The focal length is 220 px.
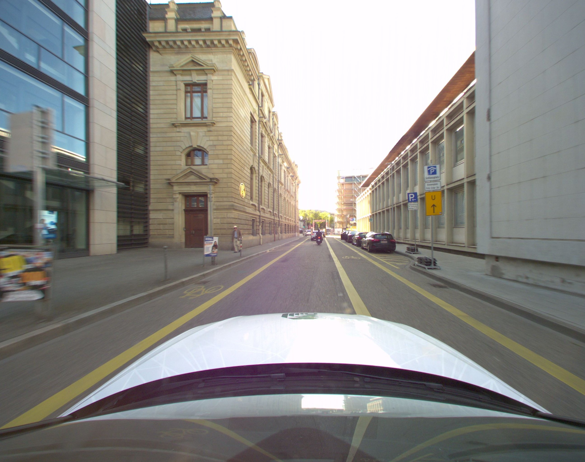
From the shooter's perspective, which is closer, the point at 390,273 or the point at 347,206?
the point at 390,273

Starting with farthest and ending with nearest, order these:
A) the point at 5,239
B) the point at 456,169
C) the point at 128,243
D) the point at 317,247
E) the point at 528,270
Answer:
the point at 317,247, the point at 128,243, the point at 456,169, the point at 528,270, the point at 5,239

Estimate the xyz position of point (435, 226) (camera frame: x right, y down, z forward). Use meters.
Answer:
(9.92, -0.25, 15.68)

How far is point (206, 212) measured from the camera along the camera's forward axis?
53.8ft

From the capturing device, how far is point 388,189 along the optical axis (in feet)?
89.4

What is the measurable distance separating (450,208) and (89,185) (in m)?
20.3

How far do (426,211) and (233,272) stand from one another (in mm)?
7626

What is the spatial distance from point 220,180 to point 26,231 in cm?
2542

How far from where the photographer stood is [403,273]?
25.7 feet

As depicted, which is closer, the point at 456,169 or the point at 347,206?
the point at 456,169

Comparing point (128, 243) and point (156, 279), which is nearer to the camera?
point (156, 279)

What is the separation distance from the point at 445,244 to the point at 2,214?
40925 millimetres

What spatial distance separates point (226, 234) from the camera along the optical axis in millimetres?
15822

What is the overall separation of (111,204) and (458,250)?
20047 mm

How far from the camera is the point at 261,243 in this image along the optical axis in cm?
2251

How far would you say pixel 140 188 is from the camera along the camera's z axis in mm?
15914

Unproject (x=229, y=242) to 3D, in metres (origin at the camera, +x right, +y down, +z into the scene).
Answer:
(-4.79, 0.91, 15.69)

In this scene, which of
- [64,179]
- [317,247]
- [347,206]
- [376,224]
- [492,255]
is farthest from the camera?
[347,206]

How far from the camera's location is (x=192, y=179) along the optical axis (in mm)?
15239

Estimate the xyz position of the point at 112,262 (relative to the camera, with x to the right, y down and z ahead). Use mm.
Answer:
(-7239, 1281, 8593)

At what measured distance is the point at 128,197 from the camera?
14412 mm

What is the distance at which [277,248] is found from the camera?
1982 cm

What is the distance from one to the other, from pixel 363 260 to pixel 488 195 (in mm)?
5627
